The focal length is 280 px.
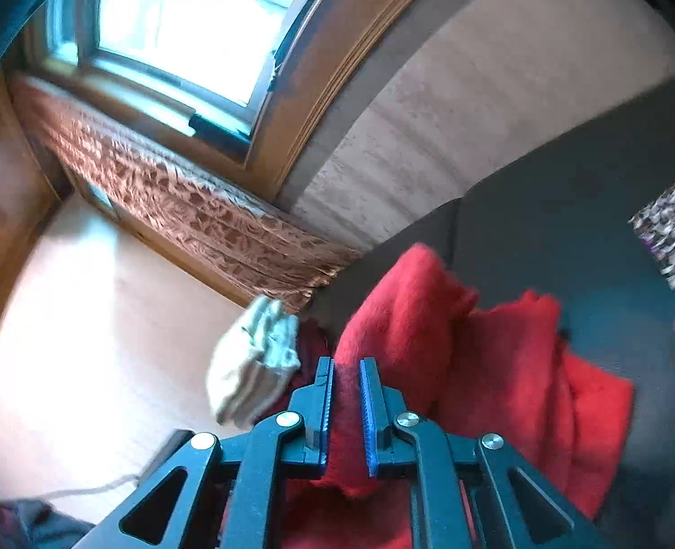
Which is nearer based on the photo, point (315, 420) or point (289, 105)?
point (315, 420)

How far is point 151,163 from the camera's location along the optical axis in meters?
0.622

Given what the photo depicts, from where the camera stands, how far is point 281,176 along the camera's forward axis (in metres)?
0.689

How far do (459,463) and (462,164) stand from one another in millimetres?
515

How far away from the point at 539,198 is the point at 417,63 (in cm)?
27.5

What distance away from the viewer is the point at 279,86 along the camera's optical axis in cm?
45.6

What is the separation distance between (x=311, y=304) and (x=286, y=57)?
0.783 metres

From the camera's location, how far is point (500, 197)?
395 mm

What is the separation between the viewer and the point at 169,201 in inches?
28.71

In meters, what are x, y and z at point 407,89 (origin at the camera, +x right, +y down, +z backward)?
(0.114, -0.309, -0.376)

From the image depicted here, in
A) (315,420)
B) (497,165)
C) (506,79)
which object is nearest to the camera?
(315,420)

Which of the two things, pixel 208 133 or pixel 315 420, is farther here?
pixel 208 133

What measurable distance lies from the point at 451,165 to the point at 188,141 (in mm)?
705

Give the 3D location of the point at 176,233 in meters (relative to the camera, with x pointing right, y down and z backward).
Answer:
(-0.560, -0.146, -0.840)

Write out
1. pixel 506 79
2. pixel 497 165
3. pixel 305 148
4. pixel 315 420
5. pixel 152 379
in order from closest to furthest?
pixel 315 420, pixel 506 79, pixel 497 165, pixel 305 148, pixel 152 379

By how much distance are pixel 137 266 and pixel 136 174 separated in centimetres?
136.8

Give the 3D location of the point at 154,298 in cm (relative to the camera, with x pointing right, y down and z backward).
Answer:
(-131.6, 15.3, -167.0)

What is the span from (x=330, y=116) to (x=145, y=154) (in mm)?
555

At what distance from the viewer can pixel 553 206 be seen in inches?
10.99

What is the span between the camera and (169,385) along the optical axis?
1445 millimetres

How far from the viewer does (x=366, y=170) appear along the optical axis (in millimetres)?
573

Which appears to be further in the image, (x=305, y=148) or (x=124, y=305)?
(x=124, y=305)

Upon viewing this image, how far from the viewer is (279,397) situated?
512 millimetres
